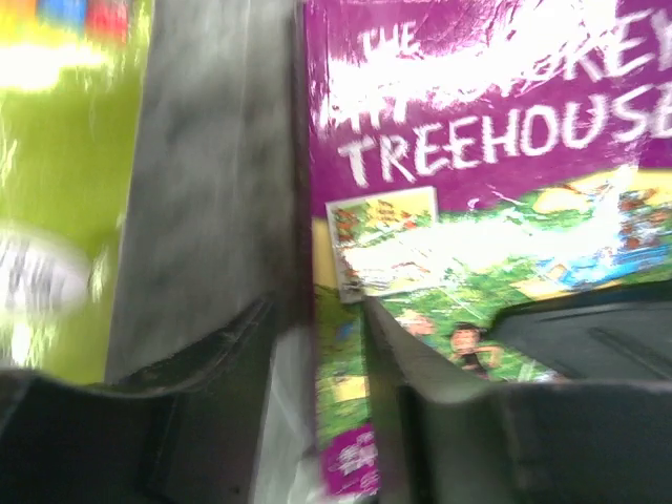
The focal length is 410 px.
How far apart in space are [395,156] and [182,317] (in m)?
0.092

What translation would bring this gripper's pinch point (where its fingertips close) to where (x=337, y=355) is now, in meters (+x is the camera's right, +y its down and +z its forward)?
(0.007, 0.019, 0.000)

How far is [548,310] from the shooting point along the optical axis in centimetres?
14.6

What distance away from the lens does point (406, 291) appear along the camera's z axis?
144 millimetres

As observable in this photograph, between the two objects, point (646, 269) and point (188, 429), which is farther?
point (646, 269)

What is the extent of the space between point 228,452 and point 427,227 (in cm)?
9.0

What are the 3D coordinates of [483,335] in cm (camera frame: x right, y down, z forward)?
(5.5, 3.0, 15.2)

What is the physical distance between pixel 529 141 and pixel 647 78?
4.0 cm

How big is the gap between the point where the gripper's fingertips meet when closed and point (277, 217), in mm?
38

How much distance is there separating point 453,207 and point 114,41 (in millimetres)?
103

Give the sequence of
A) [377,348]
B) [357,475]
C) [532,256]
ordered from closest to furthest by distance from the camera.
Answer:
[377,348] → [532,256] → [357,475]

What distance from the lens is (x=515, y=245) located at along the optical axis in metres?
0.141

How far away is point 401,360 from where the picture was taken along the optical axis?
8.6cm

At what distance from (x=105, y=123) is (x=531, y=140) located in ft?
0.397

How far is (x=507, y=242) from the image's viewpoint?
14.1cm

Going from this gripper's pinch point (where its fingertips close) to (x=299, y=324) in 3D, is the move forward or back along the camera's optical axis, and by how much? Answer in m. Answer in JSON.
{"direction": "forward", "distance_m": 0.029}

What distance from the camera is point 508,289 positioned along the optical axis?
0.146m

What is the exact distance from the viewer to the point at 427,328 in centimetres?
15.0

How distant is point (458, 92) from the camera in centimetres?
12.5

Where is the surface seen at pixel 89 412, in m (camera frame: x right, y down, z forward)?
(-0.025, 0.016, 0.042)

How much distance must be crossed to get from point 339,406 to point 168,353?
69 mm

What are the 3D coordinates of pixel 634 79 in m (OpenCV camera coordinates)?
(0.094, -0.055, 0.127)

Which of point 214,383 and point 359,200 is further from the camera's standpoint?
point 359,200

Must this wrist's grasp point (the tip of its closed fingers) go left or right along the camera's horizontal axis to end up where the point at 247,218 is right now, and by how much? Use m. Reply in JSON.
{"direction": "left", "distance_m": 0.026}

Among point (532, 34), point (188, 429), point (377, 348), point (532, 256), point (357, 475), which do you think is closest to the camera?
point (188, 429)

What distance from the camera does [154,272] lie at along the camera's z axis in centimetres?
13.6
